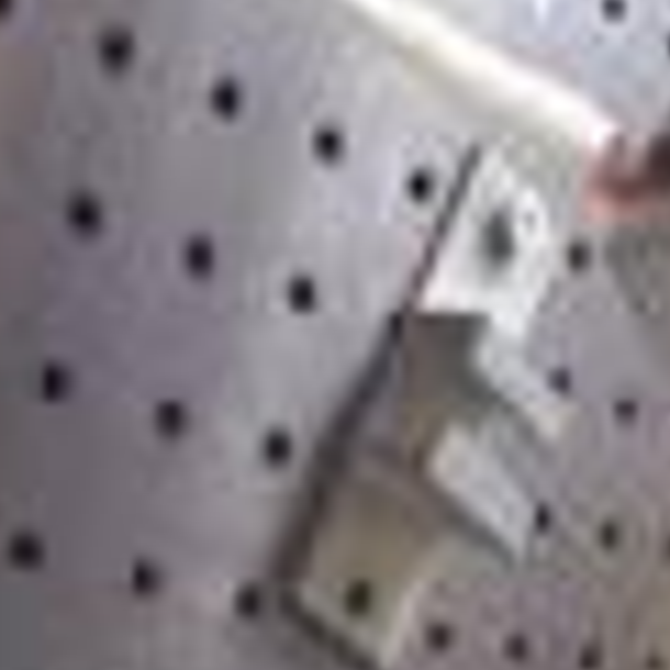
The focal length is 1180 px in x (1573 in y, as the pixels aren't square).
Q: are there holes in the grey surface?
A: Yes, it has rows of small dark holes.
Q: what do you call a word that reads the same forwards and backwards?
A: a palindrome
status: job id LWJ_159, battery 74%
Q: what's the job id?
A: LWJ_159
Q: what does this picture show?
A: It's a blurry close-up of a pale metal bracket with two prongs on a grey panel full of small dark holes, with a cream-coloured rod at the top right.
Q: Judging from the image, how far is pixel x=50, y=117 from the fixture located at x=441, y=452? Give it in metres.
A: 0.089
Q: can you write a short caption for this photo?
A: A pale bracket on a perforated grey board.
